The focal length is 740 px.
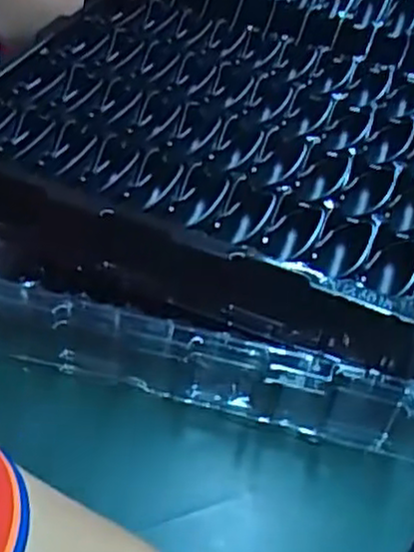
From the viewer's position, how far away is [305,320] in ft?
1.379

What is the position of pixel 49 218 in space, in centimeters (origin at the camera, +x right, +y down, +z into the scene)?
(-9.9, -3.6, 46.0)

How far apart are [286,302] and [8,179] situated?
0.181 meters

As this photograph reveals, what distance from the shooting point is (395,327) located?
401 millimetres

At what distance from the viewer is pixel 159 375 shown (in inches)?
16.93

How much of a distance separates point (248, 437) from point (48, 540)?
0.190 m

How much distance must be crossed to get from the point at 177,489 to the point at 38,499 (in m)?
0.189

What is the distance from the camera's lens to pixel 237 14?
2.209 ft

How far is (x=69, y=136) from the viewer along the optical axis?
49.8 cm

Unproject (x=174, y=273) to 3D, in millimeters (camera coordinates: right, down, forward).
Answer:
(-19, -1, 427)

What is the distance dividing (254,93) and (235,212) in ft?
0.483

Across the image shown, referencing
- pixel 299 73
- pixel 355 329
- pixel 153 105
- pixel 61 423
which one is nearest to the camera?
pixel 355 329

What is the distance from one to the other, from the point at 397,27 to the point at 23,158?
1.318 ft

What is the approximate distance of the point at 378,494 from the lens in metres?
0.431

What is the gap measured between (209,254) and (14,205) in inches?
5.25

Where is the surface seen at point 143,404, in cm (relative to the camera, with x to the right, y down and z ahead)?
(-3.9, 7.8, 43.9)

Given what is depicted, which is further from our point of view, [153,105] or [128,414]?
[153,105]

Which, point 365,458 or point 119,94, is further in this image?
point 119,94

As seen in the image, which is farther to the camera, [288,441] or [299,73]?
[299,73]

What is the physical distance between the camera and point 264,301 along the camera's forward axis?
0.422 meters

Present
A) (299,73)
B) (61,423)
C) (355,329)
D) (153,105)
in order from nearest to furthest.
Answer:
(355,329) → (61,423) → (153,105) → (299,73)

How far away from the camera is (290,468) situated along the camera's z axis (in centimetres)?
43.8

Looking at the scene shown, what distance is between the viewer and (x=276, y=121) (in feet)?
1.812
